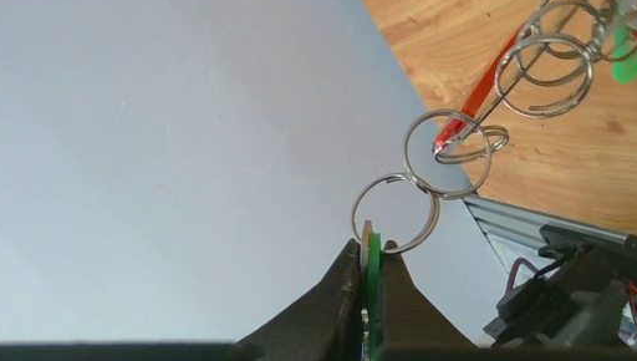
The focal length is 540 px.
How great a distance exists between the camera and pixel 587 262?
1.610 ft

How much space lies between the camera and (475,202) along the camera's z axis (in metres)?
0.770

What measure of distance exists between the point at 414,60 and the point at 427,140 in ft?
0.539

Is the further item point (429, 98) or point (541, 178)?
point (429, 98)

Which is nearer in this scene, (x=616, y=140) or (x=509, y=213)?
(x=616, y=140)

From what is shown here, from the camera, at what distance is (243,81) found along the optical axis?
729 mm

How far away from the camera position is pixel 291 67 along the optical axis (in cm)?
73.7

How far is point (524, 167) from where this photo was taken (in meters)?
0.553

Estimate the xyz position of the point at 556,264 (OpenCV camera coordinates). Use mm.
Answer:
(267, 94, 567)

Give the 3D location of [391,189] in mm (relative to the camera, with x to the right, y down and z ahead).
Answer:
(108, 14, 774)

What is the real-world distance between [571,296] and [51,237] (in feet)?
2.002

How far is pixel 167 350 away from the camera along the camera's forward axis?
0.035 metres

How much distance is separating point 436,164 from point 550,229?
0.780 feet

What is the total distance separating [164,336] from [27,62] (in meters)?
0.378

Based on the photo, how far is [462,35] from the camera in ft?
1.657

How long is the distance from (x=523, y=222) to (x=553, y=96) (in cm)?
26.9

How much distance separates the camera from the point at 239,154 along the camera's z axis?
0.737m

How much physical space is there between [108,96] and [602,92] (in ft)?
1.889

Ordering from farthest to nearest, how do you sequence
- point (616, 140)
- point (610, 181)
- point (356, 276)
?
1. point (610, 181)
2. point (616, 140)
3. point (356, 276)

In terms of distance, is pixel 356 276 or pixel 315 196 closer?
pixel 356 276

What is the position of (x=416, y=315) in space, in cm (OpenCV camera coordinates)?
(1.7, 2.3, 8.8)

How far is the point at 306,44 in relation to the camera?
73.7 cm

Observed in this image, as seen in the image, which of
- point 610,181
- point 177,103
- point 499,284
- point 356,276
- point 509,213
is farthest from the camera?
point 499,284
